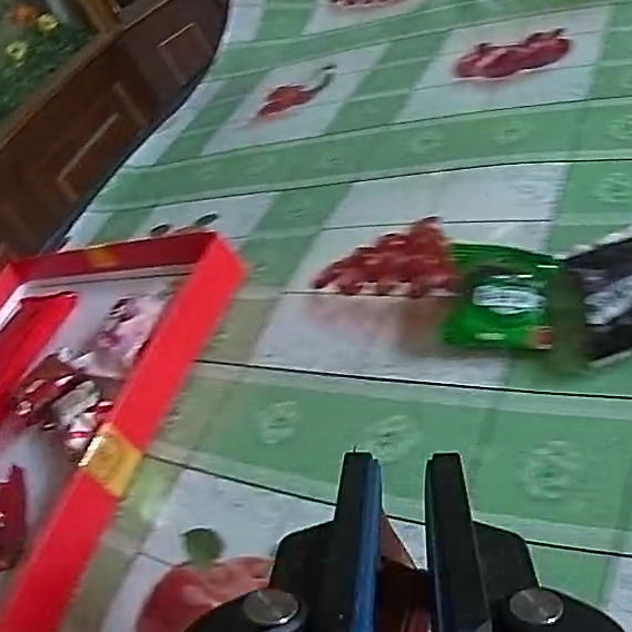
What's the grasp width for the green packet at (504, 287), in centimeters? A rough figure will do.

4cm

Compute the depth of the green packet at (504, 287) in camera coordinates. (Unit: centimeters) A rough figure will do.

27cm

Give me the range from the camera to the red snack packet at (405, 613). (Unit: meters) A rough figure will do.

0.10m

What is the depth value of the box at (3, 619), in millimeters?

231mm

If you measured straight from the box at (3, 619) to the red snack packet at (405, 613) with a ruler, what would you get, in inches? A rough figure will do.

9in

